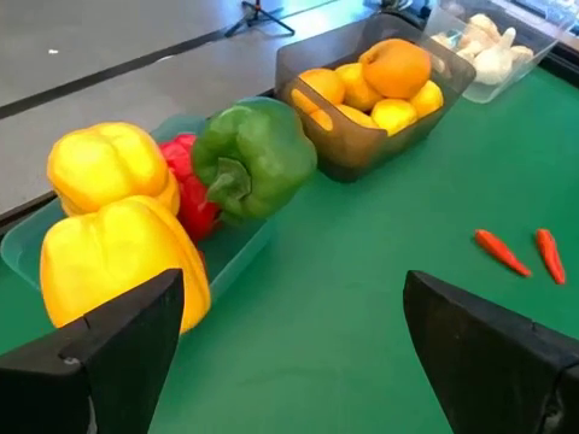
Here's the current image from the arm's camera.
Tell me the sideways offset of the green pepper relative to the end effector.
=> 14 mm left
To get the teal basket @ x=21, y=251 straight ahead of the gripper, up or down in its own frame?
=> down
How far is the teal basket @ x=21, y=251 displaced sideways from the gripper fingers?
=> 161 mm left
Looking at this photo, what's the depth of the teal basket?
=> 246 mm
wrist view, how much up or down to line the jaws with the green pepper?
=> 11 mm up
